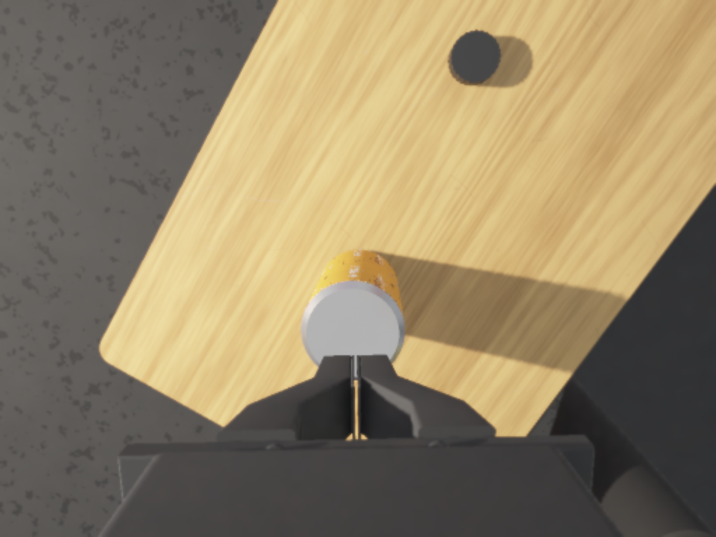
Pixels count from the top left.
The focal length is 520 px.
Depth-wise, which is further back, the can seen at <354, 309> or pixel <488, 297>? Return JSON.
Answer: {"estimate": "pixel <488, 297>"}
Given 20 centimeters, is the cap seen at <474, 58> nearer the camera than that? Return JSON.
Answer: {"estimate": false}
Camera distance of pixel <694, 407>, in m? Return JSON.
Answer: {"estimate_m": 1.419}
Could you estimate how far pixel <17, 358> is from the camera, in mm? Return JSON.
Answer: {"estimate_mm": 468}
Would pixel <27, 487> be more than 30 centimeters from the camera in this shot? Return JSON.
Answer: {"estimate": true}
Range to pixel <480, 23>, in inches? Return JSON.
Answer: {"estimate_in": 15.6}
